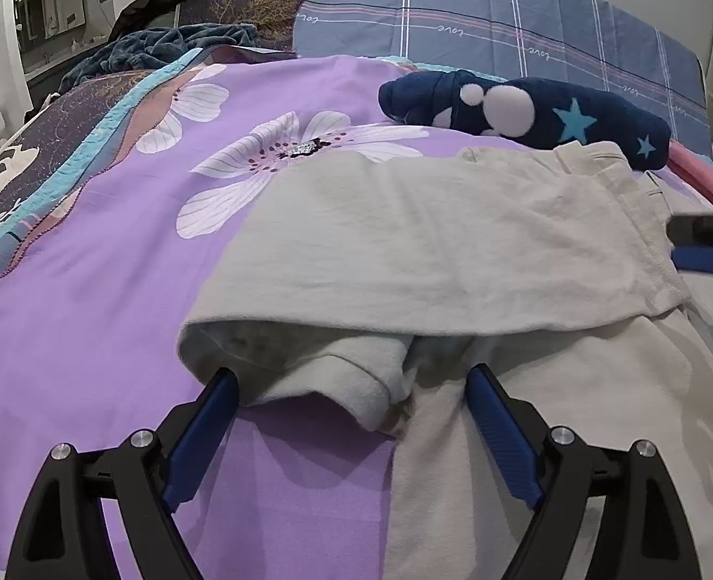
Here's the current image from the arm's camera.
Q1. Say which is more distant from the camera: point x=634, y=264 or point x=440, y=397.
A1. It's point x=634, y=264.

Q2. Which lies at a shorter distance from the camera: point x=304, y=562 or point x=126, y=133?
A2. Point x=304, y=562 is closer to the camera.

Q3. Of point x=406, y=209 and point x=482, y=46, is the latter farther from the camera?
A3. Yes

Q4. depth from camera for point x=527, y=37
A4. It's roughly 59.0 centimetres from the lens.

